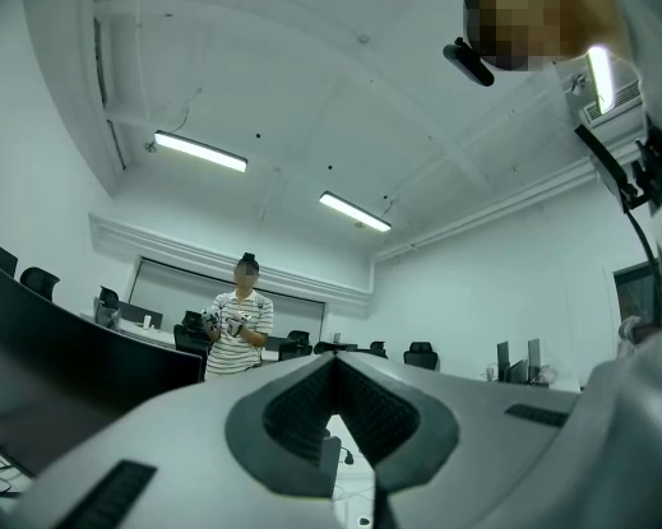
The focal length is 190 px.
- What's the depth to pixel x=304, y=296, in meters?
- 3.84 m
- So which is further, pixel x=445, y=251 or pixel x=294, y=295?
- Pixel x=294, y=295
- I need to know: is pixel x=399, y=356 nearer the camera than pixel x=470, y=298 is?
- No
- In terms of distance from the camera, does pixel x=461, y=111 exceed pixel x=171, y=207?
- No
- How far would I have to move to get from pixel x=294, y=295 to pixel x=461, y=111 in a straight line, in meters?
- 3.91 m
